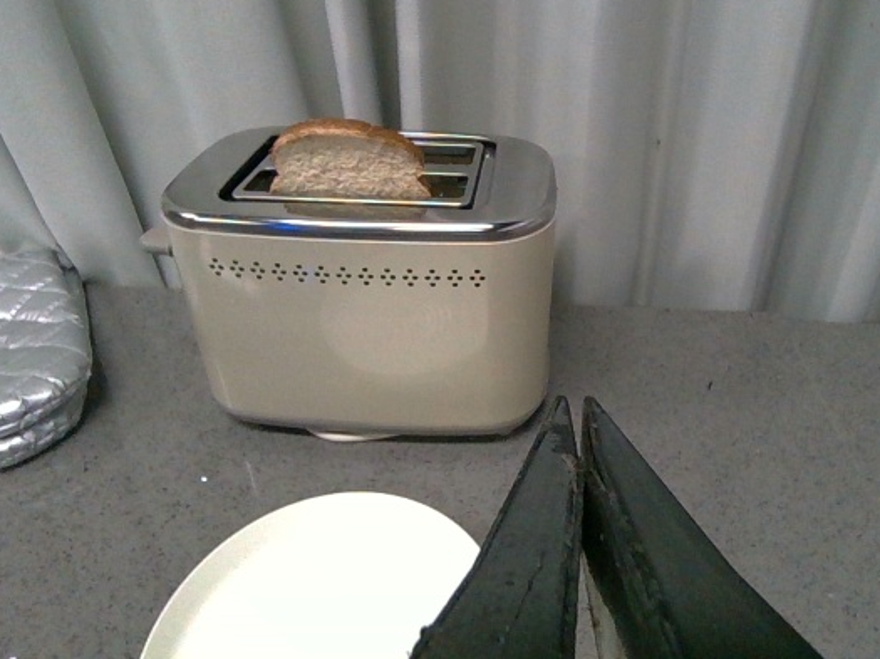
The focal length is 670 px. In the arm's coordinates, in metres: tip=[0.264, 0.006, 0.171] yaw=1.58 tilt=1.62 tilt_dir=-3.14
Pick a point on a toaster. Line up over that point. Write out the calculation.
Toaster: pixel (364, 316)
Going straight down, the gripper lands: below the picture
Gap right in the picture ≈ -0.096 m
Gap up in the picture ≈ 0.279 m
Picture right, in the arm's axes = (cos(yaw), sin(yaw)) = (cos(1.58), sin(1.58)) = (-0.009, 1.000)
Picture up, in the arm's axes = (-sin(yaw), cos(yaw)) = (-1.000, -0.009)
Move = gap right × picture right + gap up × picture up = -0.096 × (-0.009, 1.000) + 0.279 × (-1.000, -0.009) = (-0.278, -0.099) m
Target = tip + move = (0.264, 0.006) + (-0.278, -0.099) = (-0.014, -0.093) m
Distance to move = √((-0.278)² + (-0.099)²) = 0.295 m
Lined up already (within 0.02 m)? 0.295 ≥ 0.02, so no
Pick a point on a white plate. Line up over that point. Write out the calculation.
White plate: pixel (342, 575)
Going straight down, the gripper lands: below the picture
Gap right in the picture ≈ -0.106 m
Gap up in the picture ≈ 0.185 m
Picture right, in the arm's axes = (cos(yaw), sin(yaw)) = (cos(1.58), sin(1.58)) = (-0.009, 1.000)
Picture up, in the arm's axes = (-sin(yaw), cos(yaw)) = (-1.000, -0.009)
Move = gap right × picture right + gap up × picture up = -0.106 × (-0.009, 1.000) + 0.185 × (-1.000, -0.009) = (-0.184, -0.108) m
Target = tip + move = (0.264, 0.006) + (-0.184, -0.108) = (0.080, -0.102) m
Distance to move = √((-0.184)² + (-0.108)²) = 0.213 m
Lined up already (within 0.02 m)? 0.213 ≥ 0.02, so no
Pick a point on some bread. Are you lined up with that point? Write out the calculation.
Bread: pixel (324, 156)
Going straight down, the gripper lands: below the picture
Gap right in the picture ≈ -0.117 m
Gap up in the picture ≈ 0.312 m
Picture right, in the arm's axes = (cos(yaw), sin(yaw)) = (cos(1.58), sin(1.58)) = (-0.009, 1.000)
Picture up, in the arm's axes = (-sin(yaw), cos(yaw)) = (-1.000, -0.009)
Move = gap right × picture right + gap up × picture up = -0.117 × (-0.009, 1.000) + 0.312 × (-1.000, -0.009) = (-0.311, -0.120) m
Target = tip + move = (0.264, 0.006) + (-0.311, -0.120) = (-0.047, -0.114) m
Distance to move = √((-0.311)² + (-0.120)²) = 0.333 m
Lined up (within 0.02 m)? 0.333 ≥ 0.02, so no
